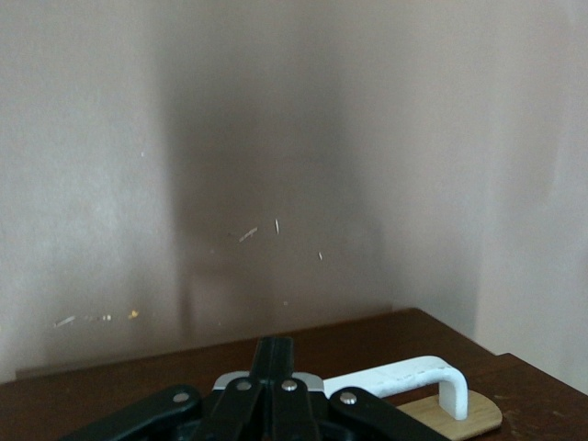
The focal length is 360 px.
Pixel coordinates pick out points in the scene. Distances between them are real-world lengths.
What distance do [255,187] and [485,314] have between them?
286mm

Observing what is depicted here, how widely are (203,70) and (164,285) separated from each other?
0.161m

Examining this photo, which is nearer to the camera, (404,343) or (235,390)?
(235,390)

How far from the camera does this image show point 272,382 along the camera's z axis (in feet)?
0.402

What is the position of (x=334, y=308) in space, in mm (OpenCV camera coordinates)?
(34, 75, 321)

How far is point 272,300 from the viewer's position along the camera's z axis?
0.985ft

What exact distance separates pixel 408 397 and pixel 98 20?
0.304 m

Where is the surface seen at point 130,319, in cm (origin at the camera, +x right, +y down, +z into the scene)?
(-12.5, 7.1, 26.5)

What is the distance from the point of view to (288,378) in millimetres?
122

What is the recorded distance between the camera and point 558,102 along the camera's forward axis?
0.363 meters

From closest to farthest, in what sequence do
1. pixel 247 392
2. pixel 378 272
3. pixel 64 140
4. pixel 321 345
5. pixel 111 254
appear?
pixel 247 392 → pixel 64 140 → pixel 111 254 → pixel 321 345 → pixel 378 272

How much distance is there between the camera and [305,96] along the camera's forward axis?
11.04 inches

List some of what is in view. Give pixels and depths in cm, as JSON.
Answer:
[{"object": "white handle", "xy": [404, 377], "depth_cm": 16.8}]

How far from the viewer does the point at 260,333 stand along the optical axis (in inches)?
11.85

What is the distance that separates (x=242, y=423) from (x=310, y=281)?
218 mm

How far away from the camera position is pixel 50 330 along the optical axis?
0.814ft

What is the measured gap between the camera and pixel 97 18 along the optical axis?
22.8 centimetres

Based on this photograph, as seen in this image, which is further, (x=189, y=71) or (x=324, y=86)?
(x=324, y=86)
